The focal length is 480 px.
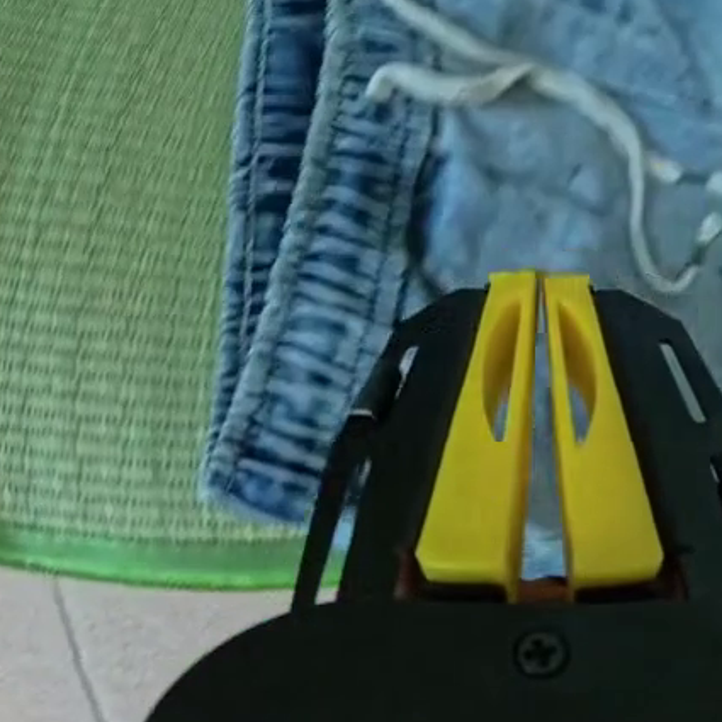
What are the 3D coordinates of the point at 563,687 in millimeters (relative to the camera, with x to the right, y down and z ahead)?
(19, 39, 45)

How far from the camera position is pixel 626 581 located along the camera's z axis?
0.190ft

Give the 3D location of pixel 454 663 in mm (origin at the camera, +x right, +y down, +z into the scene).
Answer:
(8, 36, 52)

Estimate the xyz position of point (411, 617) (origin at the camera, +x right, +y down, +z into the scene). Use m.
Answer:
(0.004, 0.033, 0.057)

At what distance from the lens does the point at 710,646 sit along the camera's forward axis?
1.63 inches

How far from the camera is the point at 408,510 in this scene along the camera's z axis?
7.4 cm

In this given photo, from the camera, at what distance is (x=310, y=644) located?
5.8cm

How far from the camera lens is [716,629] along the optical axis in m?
0.04

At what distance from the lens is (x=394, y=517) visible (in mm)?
74

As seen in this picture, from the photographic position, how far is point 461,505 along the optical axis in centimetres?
7.2

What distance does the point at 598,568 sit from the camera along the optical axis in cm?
5.9

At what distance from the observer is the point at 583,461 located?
0.234 feet
